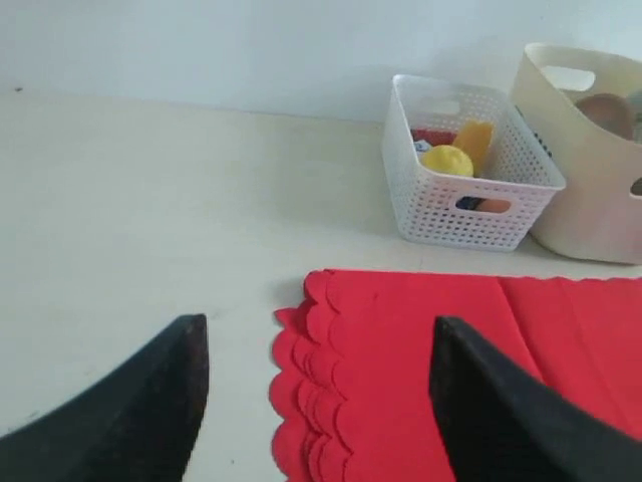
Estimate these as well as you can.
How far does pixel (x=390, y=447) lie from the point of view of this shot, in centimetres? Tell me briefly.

The distance from the camera to pixel (x=390, y=447) is 33.9 centimetres.

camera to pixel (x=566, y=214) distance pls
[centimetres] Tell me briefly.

The depth of pixel (x=566, y=214) is 50.0 centimetres.

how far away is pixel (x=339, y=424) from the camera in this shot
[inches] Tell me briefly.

From where the picture was taken, pixel (x=339, y=424) is about 13.5 inches away.

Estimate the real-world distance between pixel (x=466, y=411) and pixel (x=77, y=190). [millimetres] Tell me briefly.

Pixel (x=466, y=411) and pixel (x=77, y=190) sit about 483 millimetres from each other.

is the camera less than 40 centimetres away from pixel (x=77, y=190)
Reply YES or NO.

NO.

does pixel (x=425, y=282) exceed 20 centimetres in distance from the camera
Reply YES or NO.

YES.

